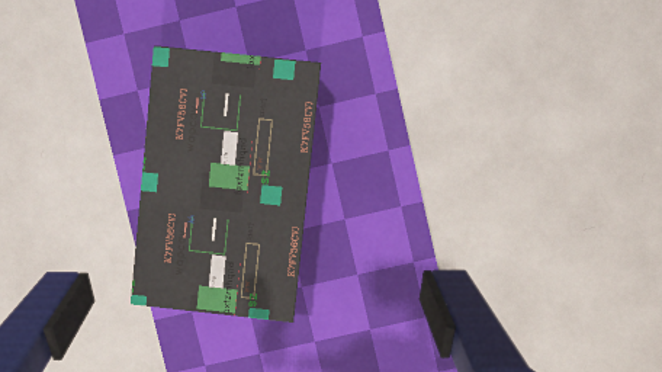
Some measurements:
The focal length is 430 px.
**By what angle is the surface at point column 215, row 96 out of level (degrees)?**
0

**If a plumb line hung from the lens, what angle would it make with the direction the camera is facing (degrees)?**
8

